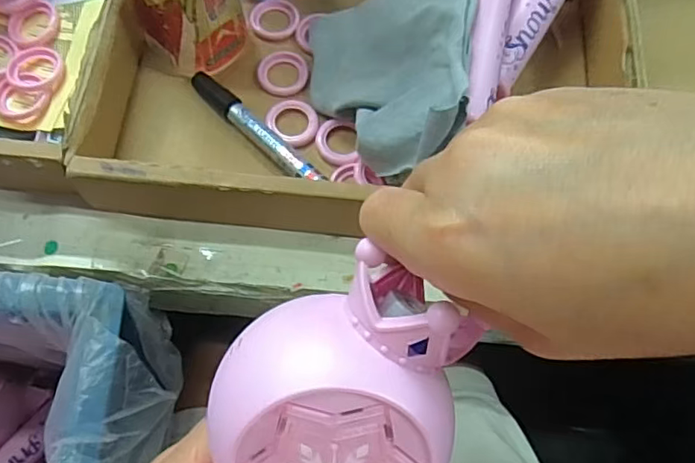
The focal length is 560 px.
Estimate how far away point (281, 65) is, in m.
0.41
